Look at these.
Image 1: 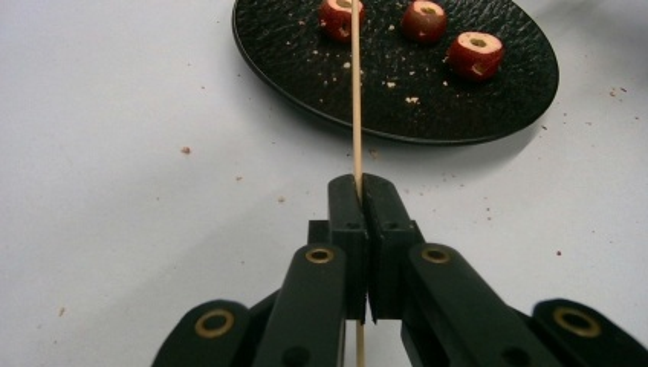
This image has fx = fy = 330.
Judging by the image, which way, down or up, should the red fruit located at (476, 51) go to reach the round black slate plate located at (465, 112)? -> down
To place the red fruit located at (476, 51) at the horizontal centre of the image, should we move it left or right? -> left
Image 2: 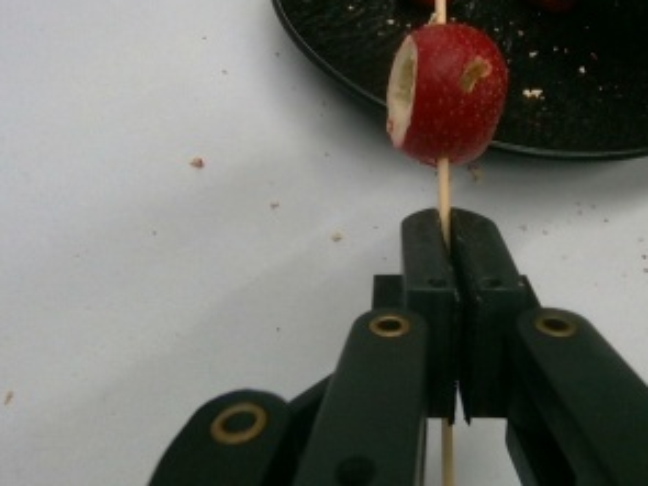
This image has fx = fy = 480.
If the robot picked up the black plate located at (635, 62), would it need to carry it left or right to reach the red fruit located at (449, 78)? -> left
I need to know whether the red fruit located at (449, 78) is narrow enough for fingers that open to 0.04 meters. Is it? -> yes
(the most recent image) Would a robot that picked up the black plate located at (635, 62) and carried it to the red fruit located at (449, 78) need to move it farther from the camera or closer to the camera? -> closer
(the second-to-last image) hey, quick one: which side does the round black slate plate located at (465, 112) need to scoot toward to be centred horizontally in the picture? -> left
